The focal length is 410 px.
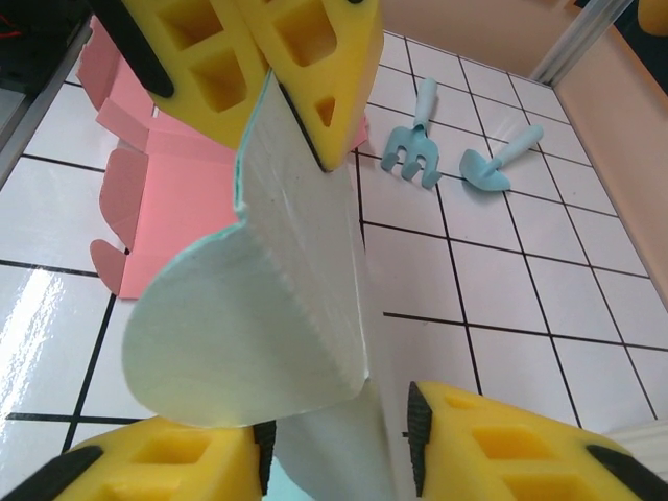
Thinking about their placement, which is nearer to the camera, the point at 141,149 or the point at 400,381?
the point at 400,381

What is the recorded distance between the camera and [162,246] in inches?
12.68

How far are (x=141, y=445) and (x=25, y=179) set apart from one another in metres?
0.34

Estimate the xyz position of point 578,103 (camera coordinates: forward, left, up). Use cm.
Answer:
(73.1, -43.9, 27.1)

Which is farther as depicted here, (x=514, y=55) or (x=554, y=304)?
(x=514, y=55)

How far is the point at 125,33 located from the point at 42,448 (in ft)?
0.83

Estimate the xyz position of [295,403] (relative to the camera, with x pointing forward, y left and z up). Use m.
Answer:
(0.066, 0.006, -0.024)

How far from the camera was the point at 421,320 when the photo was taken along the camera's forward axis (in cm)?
37.3

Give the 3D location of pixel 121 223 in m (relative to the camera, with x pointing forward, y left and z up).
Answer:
(0.320, 0.166, 0.024)

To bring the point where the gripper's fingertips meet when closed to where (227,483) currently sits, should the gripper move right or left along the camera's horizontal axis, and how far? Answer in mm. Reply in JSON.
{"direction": "left", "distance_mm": 18}

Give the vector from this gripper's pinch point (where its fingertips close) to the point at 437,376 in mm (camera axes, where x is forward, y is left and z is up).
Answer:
(255, -86, -68)

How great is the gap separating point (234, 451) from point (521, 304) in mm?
417

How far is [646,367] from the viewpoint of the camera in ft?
1.42

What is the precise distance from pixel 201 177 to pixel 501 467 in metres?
0.35

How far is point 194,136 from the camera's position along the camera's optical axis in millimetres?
388

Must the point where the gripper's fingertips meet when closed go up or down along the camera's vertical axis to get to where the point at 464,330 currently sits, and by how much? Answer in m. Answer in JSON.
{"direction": "down", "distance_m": 0.036}

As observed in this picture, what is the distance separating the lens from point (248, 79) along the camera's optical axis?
86 millimetres

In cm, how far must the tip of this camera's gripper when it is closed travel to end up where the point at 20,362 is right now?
25.9

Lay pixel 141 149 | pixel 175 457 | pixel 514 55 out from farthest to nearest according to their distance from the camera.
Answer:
pixel 514 55 > pixel 141 149 > pixel 175 457

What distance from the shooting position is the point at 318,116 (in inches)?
3.49

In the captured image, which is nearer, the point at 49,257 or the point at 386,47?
the point at 49,257

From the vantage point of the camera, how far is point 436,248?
0.43 metres

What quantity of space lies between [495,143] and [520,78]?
238 millimetres

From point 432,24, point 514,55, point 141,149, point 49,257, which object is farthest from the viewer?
point 514,55

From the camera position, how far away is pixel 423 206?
1.503ft

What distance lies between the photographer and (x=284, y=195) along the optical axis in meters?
0.06

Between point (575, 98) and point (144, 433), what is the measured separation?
0.88 meters
